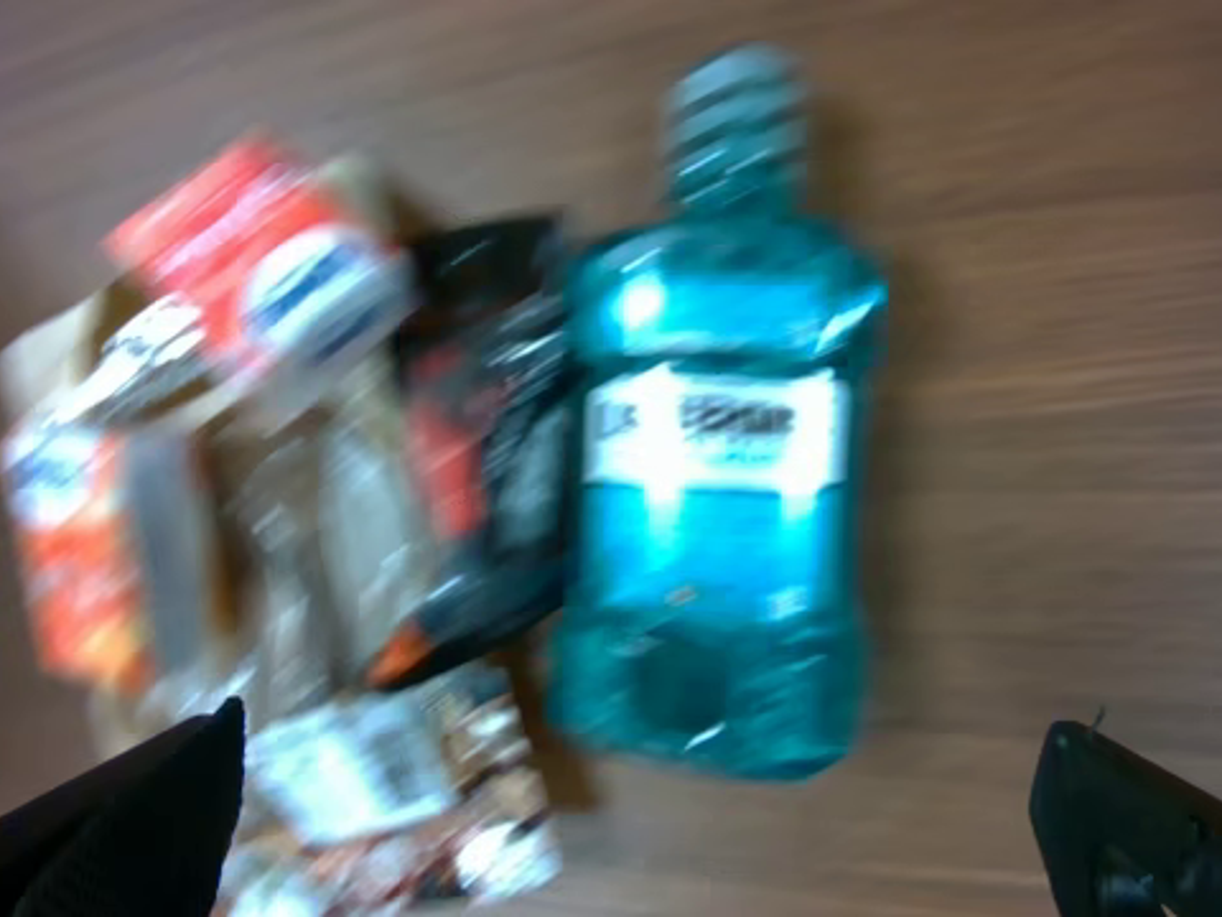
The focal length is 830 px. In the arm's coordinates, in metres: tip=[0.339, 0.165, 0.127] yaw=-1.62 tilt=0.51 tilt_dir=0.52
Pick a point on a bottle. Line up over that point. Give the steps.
Bottle: pixel (726, 296)
Where the gripper would land: (766, 601)
Error right in the image ≈ -0.009 m
Error up in the image ≈ 0.072 m
Image right, in the arm's axes = (cos(yaw), sin(yaw)) = (cos(-1.62), sin(-1.62)) = (-0.049, -0.999)
Image up, in the arm's axes = (-sin(yaw), cos(yaw)) = (0.999, -0.049)
Move = error right × image right + error up × image up = -0.009 × (-0.049, -0.999) + 0.072 × (0.999, -0.049) = (0.072, 0.005) m
Target = tip + move = (0.339, 0.165) + (0.072, 0.005) = (0.411, 0.170) m
Length of the move = √(0.072² + 0.005²) = 0.072 m
Lined up to begin with (within 0.02 m)? 0.072 ≥ 0.02, so no
